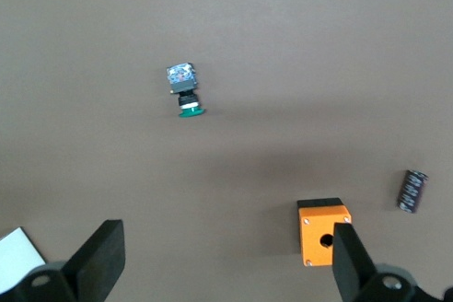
Query: If the robot's other arm moved the button into line with this gripper, toward which side of the image would it move it?
Result: Right.
Query: The button doesn't move. Which way, right or left, does the orange cube at <320, 232> need to travel in the image to reach it?
Result: Left.
Query: In image coordinates, must the orange cube at <320, 232> move up or down to reach the button?
Result: Up.
